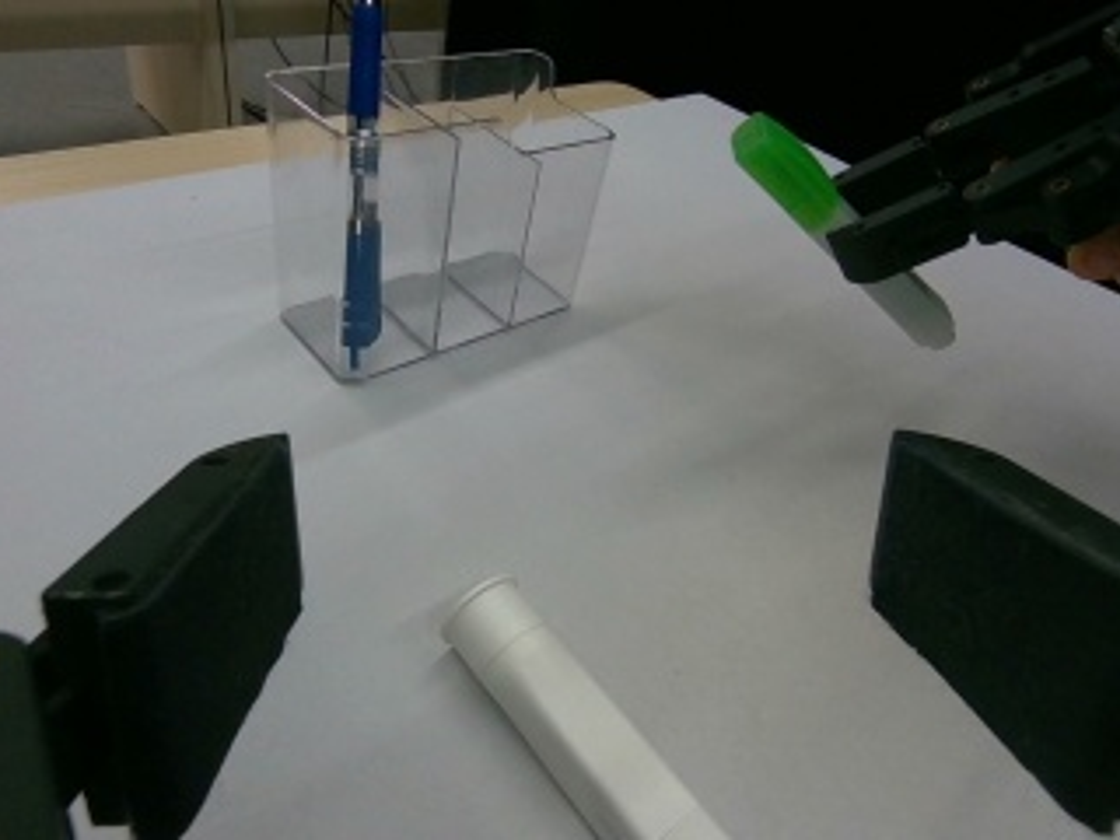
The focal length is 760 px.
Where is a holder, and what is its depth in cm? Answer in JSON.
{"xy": [495, 155], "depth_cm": 27.2}
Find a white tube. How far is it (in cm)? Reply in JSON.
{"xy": [617, 782], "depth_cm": 17.8}
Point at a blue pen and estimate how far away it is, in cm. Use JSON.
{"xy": [365, 54], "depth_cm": 27.2}
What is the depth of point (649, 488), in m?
0.28
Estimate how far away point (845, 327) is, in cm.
39.9
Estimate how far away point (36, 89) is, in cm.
199.3
